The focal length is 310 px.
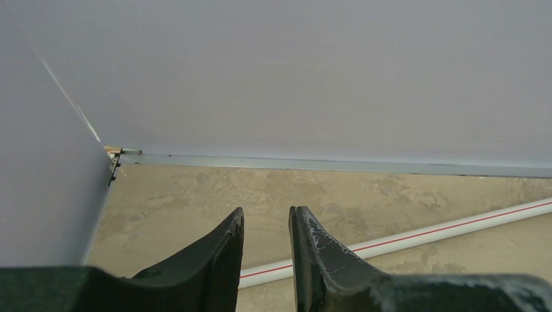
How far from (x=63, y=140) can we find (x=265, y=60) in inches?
13.00

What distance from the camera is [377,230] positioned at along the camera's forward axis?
1.709 feet

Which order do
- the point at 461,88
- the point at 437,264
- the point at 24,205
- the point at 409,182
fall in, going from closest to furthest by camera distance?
1. the point at 24,205
2. the point at 461,88
3. the point at 437,264
4. the point at 409,182

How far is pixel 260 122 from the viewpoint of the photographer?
522mm

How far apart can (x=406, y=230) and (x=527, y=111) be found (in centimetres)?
27.7

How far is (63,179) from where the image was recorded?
1.573ft

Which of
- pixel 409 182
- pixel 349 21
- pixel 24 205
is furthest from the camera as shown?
pixel 409 182

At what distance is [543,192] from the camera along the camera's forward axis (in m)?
0.573

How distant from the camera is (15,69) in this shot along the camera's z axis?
0.390 meters

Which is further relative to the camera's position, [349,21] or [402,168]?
[402,168]

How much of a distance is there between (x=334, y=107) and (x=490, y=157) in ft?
1.147

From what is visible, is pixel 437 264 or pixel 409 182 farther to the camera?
pixel 409 182

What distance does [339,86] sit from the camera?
456mm

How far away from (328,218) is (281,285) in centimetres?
13.7

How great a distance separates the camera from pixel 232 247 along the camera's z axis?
0.326ft

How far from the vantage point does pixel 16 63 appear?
1.285 feet

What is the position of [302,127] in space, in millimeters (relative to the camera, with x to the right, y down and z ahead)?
(46, -48, 530)

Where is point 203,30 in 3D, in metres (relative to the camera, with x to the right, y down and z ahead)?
(-0.089, -0.156, 0.391)

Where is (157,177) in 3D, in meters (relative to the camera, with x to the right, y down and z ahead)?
(-0.213, 0.039, 0.568)

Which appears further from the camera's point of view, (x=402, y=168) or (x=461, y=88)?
(x=402, y=168)

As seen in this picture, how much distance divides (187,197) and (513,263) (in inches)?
22.21

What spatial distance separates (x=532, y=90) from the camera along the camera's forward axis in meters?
0.450

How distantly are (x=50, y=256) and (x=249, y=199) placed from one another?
0.300m
